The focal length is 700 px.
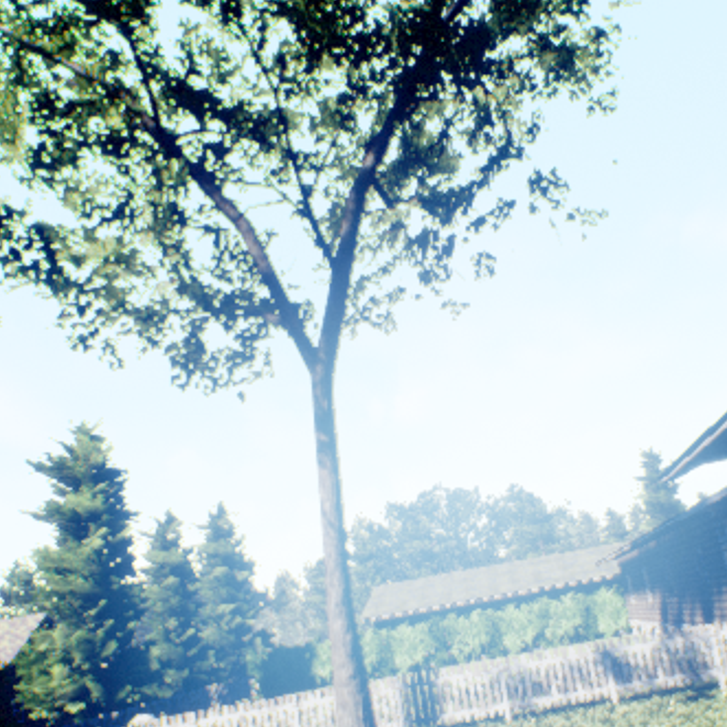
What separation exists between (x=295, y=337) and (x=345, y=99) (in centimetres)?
600

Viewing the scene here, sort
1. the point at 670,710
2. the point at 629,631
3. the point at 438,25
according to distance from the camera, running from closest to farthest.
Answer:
the point at 670,710 < the point at 438,25 < the point at 629,631

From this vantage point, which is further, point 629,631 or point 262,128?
point 629,631

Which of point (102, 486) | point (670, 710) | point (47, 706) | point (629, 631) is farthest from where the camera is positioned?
point (629, 631)

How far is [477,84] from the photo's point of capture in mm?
17371

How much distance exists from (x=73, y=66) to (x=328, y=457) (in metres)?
10.1

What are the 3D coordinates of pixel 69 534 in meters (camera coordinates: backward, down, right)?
(-31.27, 7.51, -12.26)

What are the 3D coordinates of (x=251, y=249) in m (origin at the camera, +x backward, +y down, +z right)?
(-17.33, -2.47, -2.42)

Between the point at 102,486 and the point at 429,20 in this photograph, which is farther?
the point at 102,486

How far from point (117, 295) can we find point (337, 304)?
516 centimetres

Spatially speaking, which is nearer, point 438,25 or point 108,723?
point 438,25

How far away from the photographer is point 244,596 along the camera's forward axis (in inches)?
1766

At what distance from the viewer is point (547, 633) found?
3797cm

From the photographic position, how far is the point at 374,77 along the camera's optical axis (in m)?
16.3

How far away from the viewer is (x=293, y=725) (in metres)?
15.8

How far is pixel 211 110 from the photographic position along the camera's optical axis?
58.7 feet

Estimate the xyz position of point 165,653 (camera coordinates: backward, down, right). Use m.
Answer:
(-36.13, 15.05, -9.99)

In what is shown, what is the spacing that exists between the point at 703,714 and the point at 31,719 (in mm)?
48394

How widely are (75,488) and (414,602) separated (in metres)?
21.3

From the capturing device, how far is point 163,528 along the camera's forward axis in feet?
130

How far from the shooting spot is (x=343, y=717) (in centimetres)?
1394

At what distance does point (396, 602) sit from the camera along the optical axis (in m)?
44.3

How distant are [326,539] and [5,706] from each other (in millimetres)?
40659
